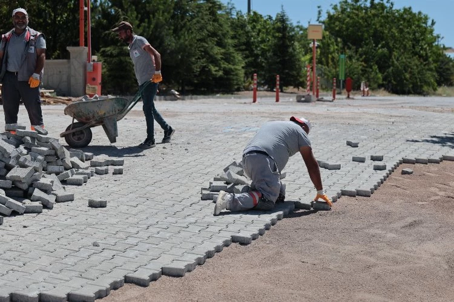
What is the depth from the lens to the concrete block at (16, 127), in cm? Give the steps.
Edges: (4, 127), (26, 126)
Physical span across the view ≈ 27.5 cm
Span in the image = √((26 - 4)² + (127 - 126)²) = 22 px
Focal length ≈ 700 px
Distance = focal length · physical span / span in the image = 700 · 27.5 / 22 = 875.0 cm
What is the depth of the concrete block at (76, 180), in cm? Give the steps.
Edges: (65, 180), (87, 180)
Physical span across the view ≈ 26.8 cm
Span in the image = 87 - 65 = 22 px
Distance = focal length · physical span / span in the image = 700 · 26.8 / 22 = 852.7 cm
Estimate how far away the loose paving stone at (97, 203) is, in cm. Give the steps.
Edges: (88, 203), (107, 204)
Physical span across the view ≈ 20.5 cm
Span in the image = √((107 - 88)² + (204 - 203)²) = 19 px
Distance = focal length · physical span / span in the image = 700 · 20.5 / 19 = 755.3 cm
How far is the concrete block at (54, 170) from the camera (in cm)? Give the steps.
Edges: (46, 169), (64, 170)
Physical span across the view ≈ 21.5 cm
Span in the image = √((64 - 46)² + (170 - 169)²) = 18 px
Distance = focal length · physical span / span in the image = 700 · 21.5 / 18 = 836.1 cm
